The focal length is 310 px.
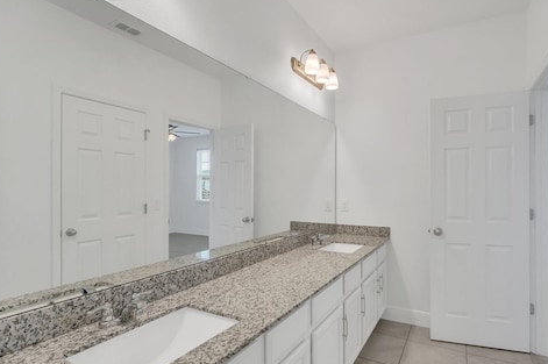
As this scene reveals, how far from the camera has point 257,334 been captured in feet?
3.30

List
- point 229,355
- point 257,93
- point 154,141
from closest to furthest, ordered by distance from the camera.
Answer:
point 229,355 → point 154,141 → point 257,93

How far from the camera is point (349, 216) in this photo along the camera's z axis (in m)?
3.05

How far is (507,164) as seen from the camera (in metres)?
2.24

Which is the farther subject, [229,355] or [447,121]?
[447,121]

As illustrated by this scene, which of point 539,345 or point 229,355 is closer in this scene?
point 229,355

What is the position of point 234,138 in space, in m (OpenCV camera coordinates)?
(-0.22, -0.25, 1.83)

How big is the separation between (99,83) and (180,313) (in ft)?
2.95

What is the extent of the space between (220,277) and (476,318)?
2118mm

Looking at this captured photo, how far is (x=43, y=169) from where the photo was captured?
992 mm

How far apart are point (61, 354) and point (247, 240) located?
3.89 ft

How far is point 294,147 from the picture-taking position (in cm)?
252

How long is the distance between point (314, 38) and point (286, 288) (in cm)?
231

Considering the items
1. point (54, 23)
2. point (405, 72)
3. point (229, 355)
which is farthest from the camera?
point (405, 72)

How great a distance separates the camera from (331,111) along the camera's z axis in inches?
123

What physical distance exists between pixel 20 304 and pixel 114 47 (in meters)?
0.91

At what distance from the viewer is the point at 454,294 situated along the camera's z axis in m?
2.41

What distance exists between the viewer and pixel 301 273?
1.67 metres

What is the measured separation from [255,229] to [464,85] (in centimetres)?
220

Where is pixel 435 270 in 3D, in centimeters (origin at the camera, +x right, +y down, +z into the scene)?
(138, 75, 247)

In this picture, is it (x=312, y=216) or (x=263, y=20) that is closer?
(x=263, y=20)

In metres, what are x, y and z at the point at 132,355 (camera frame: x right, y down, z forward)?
(-0.47, 0.58, 1.05)

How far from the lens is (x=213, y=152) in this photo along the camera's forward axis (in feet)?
5.55
